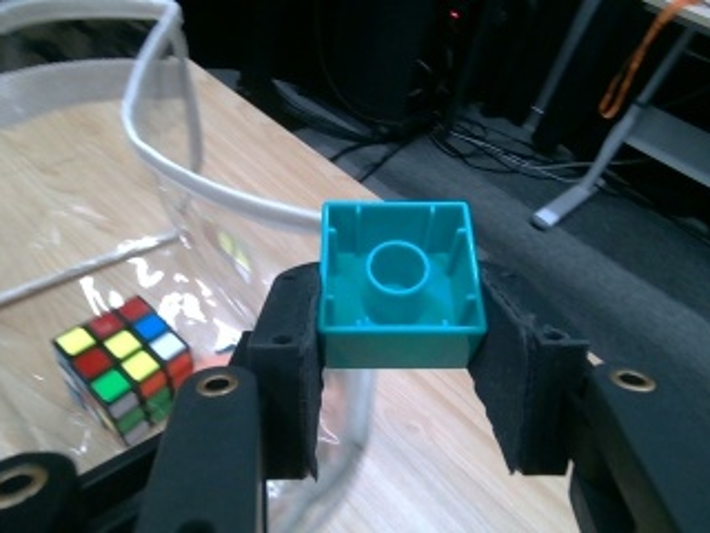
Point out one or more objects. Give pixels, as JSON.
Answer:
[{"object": "teal block", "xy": [398, 285]}]

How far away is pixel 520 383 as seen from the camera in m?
0.075

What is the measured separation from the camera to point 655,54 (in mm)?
1626

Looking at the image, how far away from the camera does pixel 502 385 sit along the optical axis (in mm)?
81

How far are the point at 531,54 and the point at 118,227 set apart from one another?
2074mm

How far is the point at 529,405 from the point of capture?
0.073 m

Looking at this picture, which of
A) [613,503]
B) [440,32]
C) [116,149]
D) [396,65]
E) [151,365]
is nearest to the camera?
[613,503]

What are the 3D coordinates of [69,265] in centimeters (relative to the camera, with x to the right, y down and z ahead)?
(-22.6, -0.1, 38.2)

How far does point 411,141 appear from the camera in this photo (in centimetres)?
192.4

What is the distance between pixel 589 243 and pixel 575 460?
5.950 ft

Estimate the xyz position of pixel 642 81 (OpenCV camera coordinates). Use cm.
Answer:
(101.2, -65.3, 168.7)

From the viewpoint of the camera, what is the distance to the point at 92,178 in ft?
1.497

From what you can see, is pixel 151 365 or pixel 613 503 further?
pixel 151 365

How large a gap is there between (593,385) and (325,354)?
47mm

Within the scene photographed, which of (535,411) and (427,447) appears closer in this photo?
(535,411)

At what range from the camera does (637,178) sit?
1984 mm

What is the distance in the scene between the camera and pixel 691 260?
176.3cm

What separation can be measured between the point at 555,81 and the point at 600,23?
33.7 centimetres
